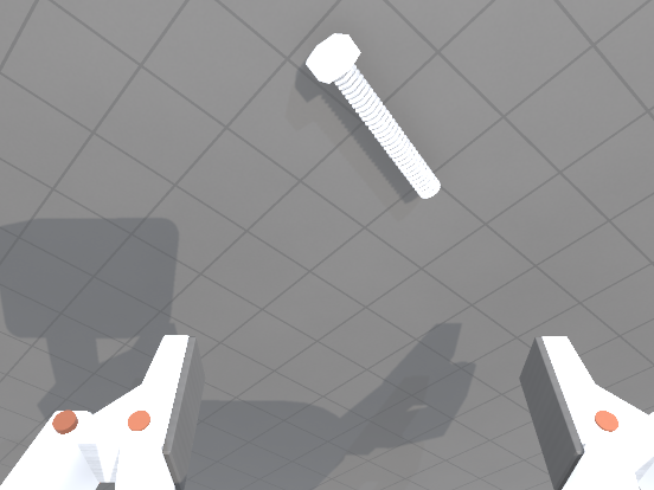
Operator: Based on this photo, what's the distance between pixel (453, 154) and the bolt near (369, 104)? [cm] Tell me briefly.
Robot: ~2.8 cm
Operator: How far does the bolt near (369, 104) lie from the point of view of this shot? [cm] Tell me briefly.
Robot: Roughly 12.0 cm.
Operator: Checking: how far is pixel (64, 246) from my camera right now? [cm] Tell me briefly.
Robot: It's 16.0 cm away.
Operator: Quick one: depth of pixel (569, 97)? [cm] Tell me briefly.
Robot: It's roughly 12.5 cm from the lens.
